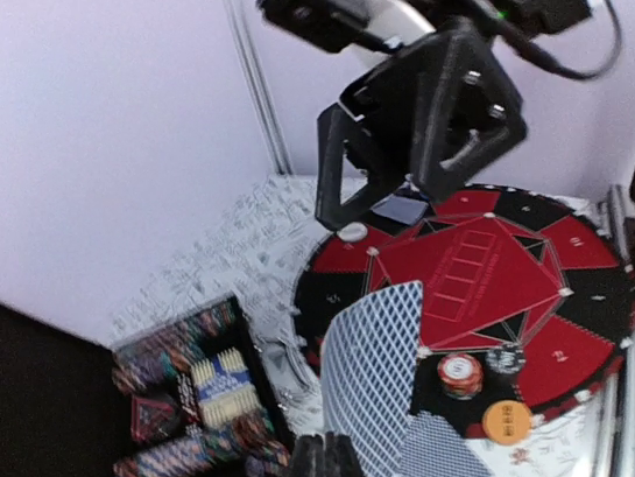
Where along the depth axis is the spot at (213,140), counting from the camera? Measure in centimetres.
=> It's 78.4 centimetres away.
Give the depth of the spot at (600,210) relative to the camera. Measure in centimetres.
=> Around 55.6 centimetres.
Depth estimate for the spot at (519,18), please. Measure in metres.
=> 0.218 metres.
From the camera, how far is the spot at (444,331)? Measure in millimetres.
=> About 442 millimetres.
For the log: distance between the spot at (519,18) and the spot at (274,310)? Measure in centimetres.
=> Close to 45.7 centimetres.
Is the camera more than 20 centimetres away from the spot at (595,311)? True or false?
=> True
